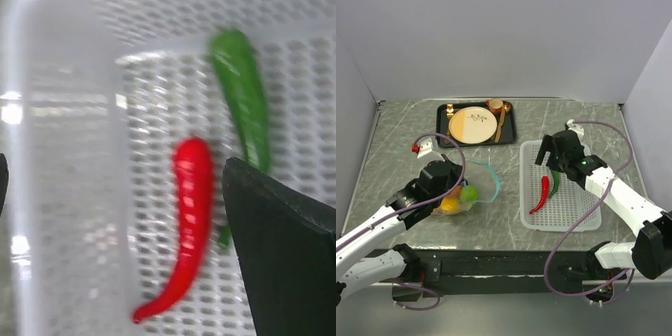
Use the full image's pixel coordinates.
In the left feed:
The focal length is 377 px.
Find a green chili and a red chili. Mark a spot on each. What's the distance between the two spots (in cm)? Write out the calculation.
Green chili: at (242, 97), depth ≈ 25.7 cm
Red chili: at (192, 217), depth ≈ 26.8 cm
Difference in the image plane ≈ 9.1 cm
Depth difference = 26.8 - 25.7 = 1.1 cm
Distance = sqrt(difference in the image plane^2 + depth difference^2) = sqrt(9.1^2 + 1.1^2) = 9.2 cm
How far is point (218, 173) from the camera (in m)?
0.291
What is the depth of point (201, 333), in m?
0.296
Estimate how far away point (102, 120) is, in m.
0.296
